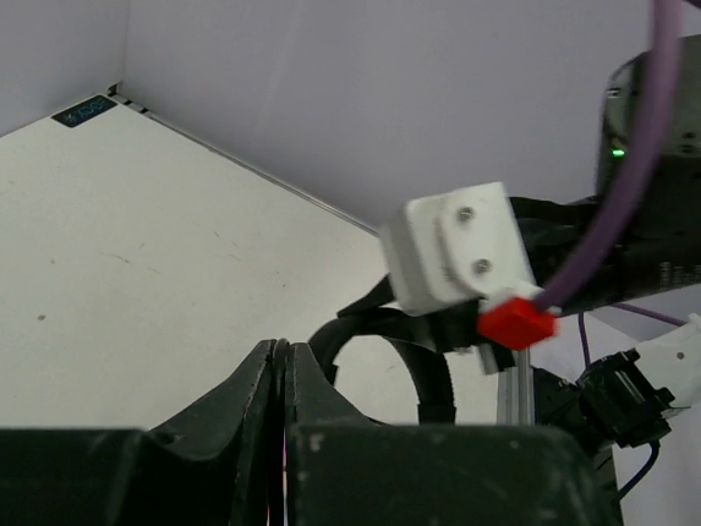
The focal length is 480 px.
Which is more close to camera, the red clip at column 516, row 324 or the headband at column 438, row 368?
Answer: Comparing the red clip at column 516, row 324 and the headband at column 438, row 368, the smaller distance from the camera belongs to the red clip.
Estimate the red clip at column 516, row 324's real width, not how big it looks in the image.
Answer: A grasp on the red clip at column 516, row 324 requires a jaw opening of about 1.9 cm.
